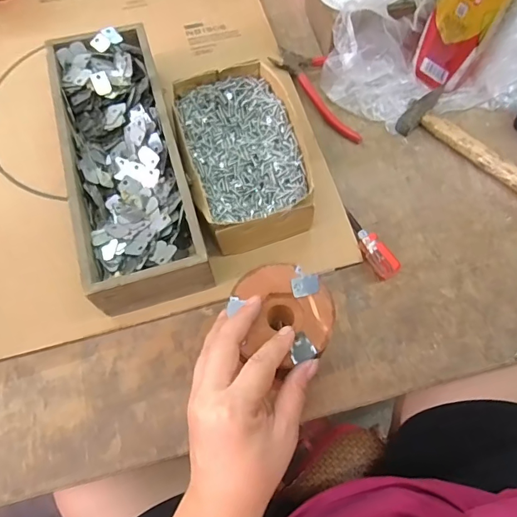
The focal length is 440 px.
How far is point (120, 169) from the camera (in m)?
0.389
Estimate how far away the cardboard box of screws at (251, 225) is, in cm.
43.6
